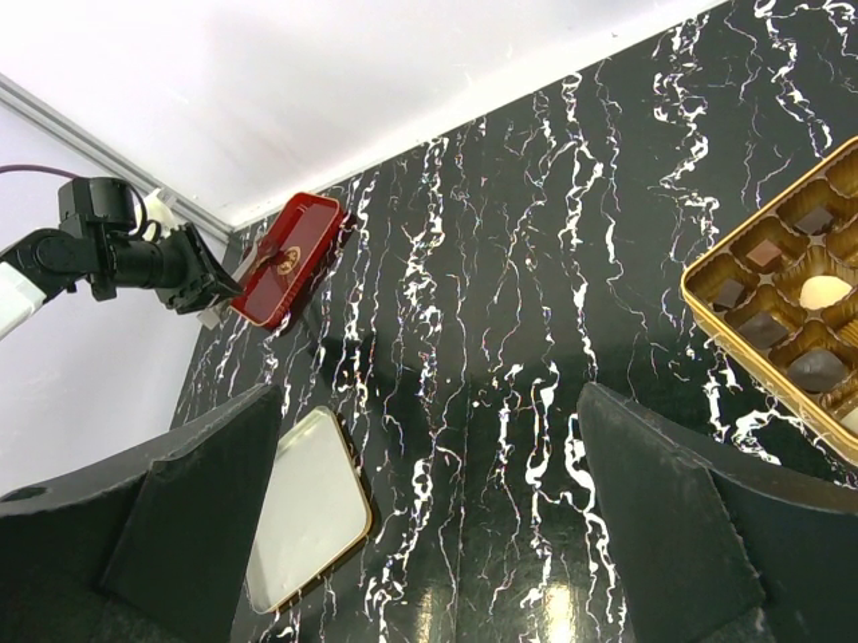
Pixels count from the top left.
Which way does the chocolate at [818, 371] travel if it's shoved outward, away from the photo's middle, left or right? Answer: right
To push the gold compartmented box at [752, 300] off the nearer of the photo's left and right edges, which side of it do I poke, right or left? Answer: left
